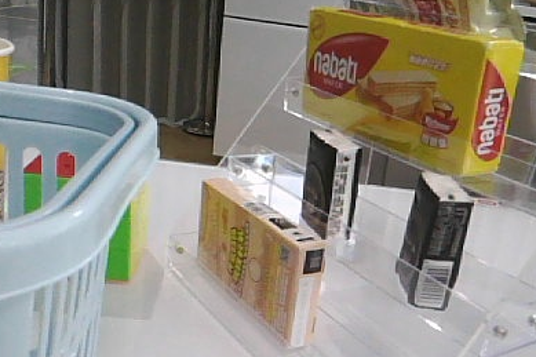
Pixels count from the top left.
Q: If this picture were projected onto a translucent screen, which side would the yellow nabati box at pixel <429, 91> be on for someone watching from behind it: right or left?
A: left
Q: Moving sideways, through which edge could the yellow nabati box at pixel <429, 91> leave the frame after the shorter trip: right or left?
A: right
